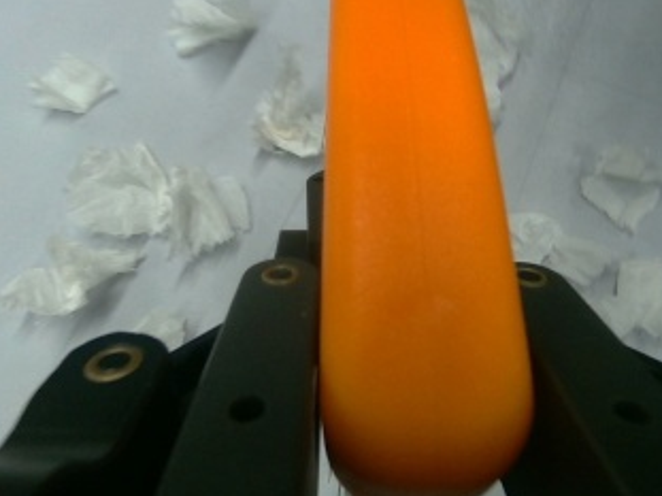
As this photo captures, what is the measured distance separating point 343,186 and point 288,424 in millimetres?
39

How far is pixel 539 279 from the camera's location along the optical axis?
8.4cm

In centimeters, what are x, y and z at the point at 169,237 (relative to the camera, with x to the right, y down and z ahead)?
(-7.1, -0.5, 20.7)

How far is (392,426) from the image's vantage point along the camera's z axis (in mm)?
61

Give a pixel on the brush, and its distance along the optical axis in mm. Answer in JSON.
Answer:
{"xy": [418, 260], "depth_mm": 69}

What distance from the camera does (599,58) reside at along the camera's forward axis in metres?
0.233

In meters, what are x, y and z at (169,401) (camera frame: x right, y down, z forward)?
(-0.023, 0.022, 0.066)

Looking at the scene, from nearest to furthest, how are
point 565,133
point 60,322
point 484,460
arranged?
point 484,460, point 60,322, point 565,133

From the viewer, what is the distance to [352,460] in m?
0.063

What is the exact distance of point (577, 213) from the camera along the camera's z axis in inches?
8.09

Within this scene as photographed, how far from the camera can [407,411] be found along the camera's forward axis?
61 millimetres

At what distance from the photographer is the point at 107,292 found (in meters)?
0.202

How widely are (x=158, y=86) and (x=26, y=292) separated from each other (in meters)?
0.115

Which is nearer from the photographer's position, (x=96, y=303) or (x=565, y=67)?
(x=96, y=303)

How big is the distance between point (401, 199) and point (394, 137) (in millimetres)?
12

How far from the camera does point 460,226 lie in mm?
71

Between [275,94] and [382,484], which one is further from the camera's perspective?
[275,94]

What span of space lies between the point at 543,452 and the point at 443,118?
0.054m
